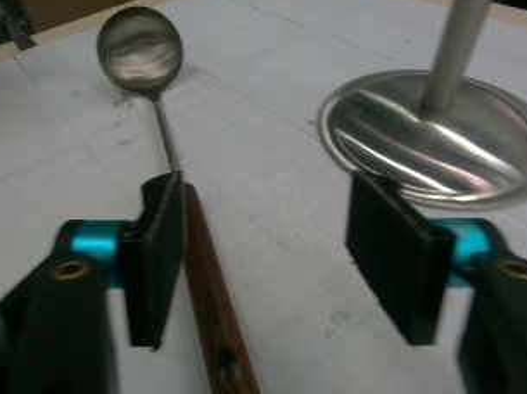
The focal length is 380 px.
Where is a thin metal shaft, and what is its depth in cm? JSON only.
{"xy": [443, 82], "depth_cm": 22.7}
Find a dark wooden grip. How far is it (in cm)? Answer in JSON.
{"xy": [232, 377], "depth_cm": 14.1}
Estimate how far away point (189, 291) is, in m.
0.176
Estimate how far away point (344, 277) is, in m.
0.184
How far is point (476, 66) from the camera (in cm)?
30.8
